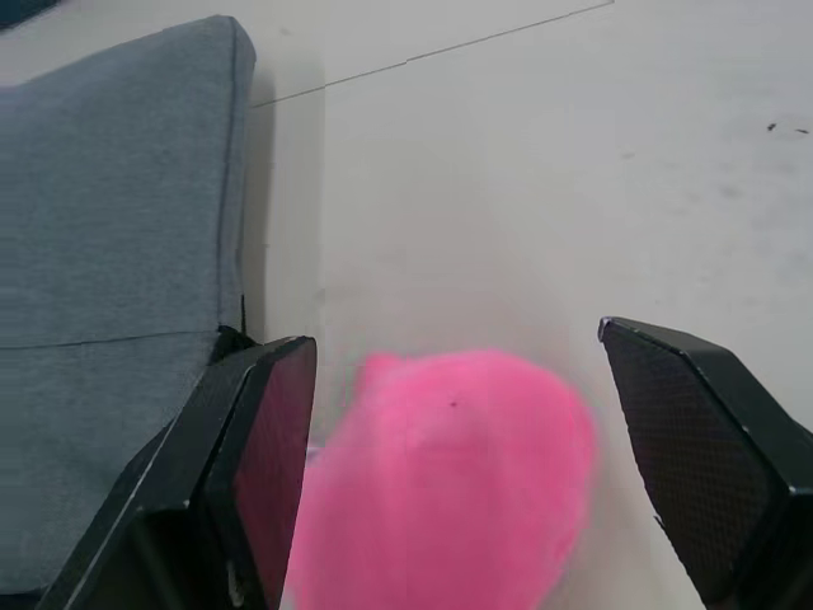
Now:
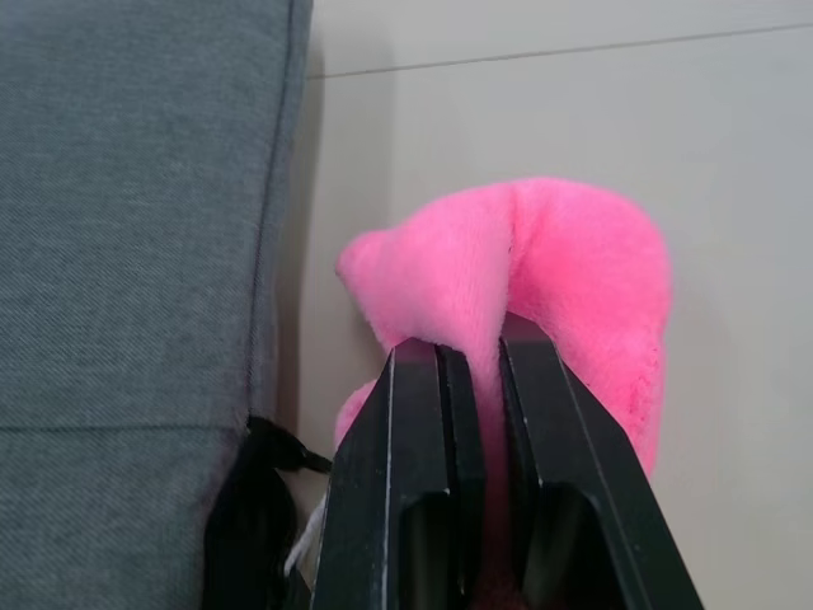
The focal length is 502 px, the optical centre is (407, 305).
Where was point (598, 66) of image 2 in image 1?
[480, 53]
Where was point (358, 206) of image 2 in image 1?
[301, 193]
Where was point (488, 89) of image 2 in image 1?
[396, 87]
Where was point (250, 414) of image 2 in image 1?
[220, 325]
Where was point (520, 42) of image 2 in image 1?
[421, 44]
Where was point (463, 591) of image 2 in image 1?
on the gripper
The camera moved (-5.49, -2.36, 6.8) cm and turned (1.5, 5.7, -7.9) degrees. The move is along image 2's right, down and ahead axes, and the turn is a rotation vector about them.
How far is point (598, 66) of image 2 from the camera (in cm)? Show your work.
Same point in image 1: (480, 53)
Lens distortion: small
Corrected for the turn = (480, 53) rotated by (-1.5, -5.7, 7.9) degrees = (461, 81)
Parallax in x = 461 − 598 = -137 px
Pixels from centre = 461 − 407 = 54 px
Depth = (focal length × move right − pixels from centre × move ahead) ÷ parallax = (502 × (-5.49) − 54 × 6.8) ÷ (-137) = (-2755.98 − 367.2) ÷ (-137) = -3123.18 ÷ (-137) = 22.8 cm
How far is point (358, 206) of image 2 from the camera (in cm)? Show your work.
Same point in image 1: (301, 193)
Lens distortion: small
Corrected for the turn = (301, 193) rotated by (-1.5, -5.7, 7.9) degrees = (265, 187)
Parallax in x = 265 − 358 = -93 px
Pixels from centre = 265 − 407 = -142 px
Depth = (focal length × move right − pixels from centre × move ahead) ÷ parallax = (502 × (-5.49) − (-142) × 6.8) ÷ (-93) = (-2755.98 − (-965.6)) ÷ (-93) = -1790.38 ÷ (-93) = 19.3 cm
